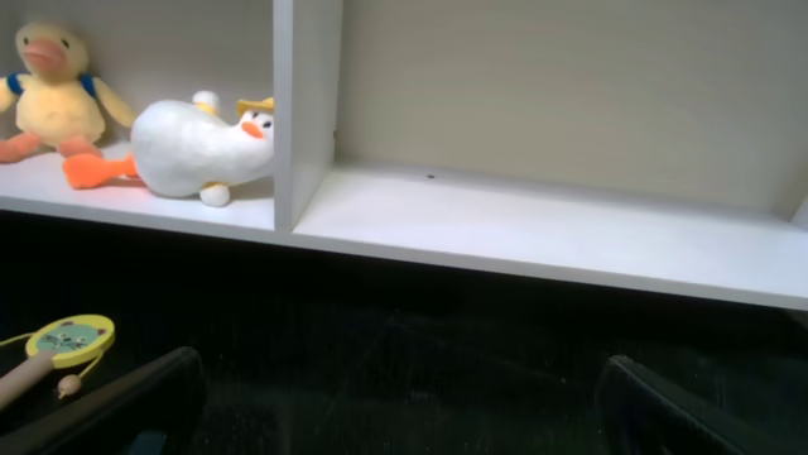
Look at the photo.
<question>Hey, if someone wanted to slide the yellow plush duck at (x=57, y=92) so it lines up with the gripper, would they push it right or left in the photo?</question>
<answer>right</answer>
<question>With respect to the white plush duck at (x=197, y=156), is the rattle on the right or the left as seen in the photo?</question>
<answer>left</answer>
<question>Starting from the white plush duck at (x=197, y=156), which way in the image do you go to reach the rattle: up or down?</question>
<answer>down</answer>
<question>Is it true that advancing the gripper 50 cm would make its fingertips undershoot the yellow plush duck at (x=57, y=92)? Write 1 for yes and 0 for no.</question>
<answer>0</answer>
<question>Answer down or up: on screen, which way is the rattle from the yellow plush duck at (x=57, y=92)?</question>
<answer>down</answer>
